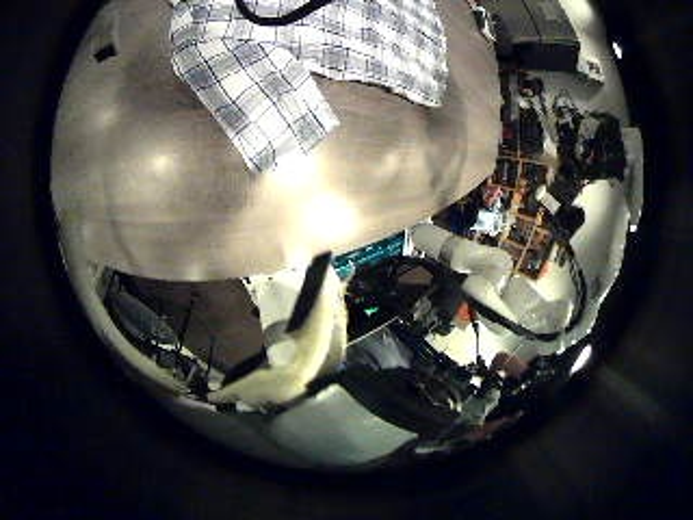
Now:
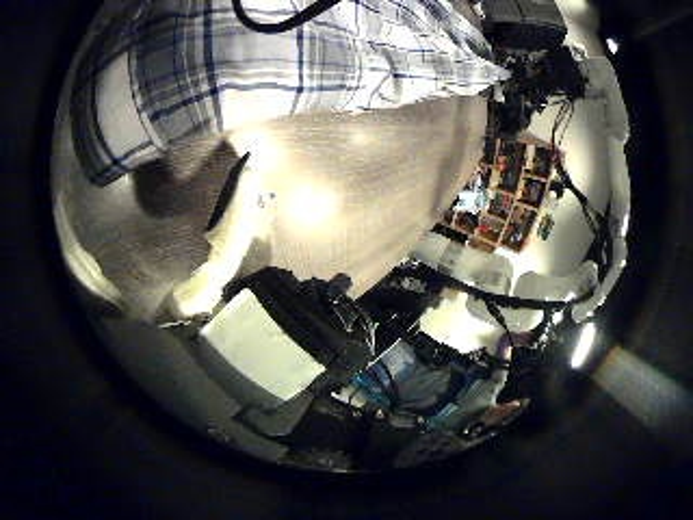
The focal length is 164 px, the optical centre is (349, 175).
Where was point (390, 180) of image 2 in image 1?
[388, 152]
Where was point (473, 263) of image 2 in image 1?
[471, 255]
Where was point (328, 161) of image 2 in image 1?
[348, 127]
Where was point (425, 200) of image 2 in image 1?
[421, 181]
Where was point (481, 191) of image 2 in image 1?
[500, 213]
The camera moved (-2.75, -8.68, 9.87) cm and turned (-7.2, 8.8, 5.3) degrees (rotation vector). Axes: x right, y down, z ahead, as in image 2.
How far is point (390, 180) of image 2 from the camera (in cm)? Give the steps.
Match in image 1: (388, 152)
Lens distortion: small
With the camera's turn undone = (388, 152) rotated by (7.2, -8.8, -5.3) degrees = (360, 129)
Disparity in y = 129 - 180 = -51 px
Pixels from centre = 129 - 175 = -46 px
Depth = (focal length * move down - pixels from centre * move ahead) / disparity = (164 * (-8.68) - (-46) * 9.87) / (-51) = (-1423.52 - (-454.02)) / (-51) = -969.5 / (-51) = 19.0 cm
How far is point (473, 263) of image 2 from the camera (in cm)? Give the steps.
Match in image 1: (471, 255)
Lens distortion: too large to triangulate
Depth by eye: about 30.8 cm
